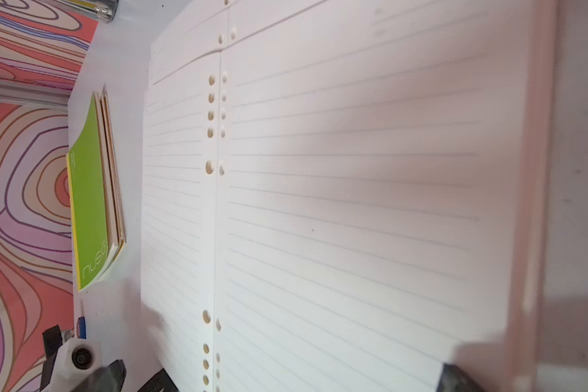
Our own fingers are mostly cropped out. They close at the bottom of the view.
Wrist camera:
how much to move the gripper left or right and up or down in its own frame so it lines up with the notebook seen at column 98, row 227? 236 mm to the left, 135 mm down
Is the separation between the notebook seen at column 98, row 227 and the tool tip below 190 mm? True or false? false
